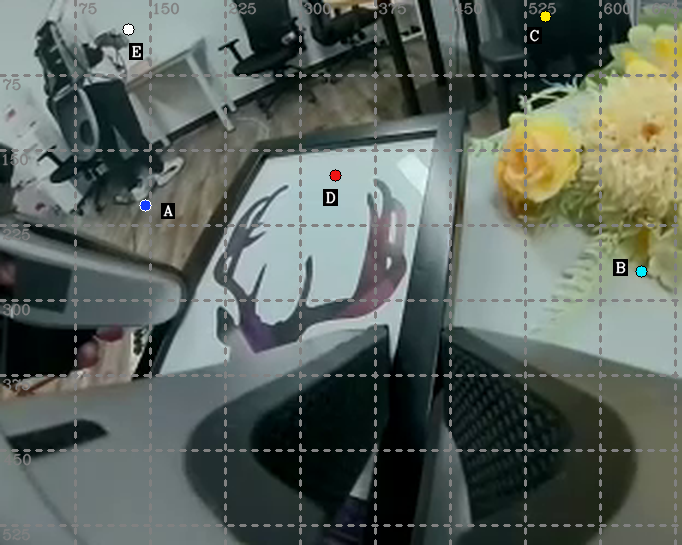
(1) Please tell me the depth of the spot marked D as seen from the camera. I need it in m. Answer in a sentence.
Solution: It's roughly 0.16 m from the lens.
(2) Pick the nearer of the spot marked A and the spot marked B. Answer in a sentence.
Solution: It's the spot marked B.
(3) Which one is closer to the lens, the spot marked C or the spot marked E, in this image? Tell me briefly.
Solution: The spot marked C.
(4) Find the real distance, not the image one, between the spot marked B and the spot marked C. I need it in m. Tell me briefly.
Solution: 1.02 m
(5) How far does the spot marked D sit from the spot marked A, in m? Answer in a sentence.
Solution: That's roughly 2.74 m.
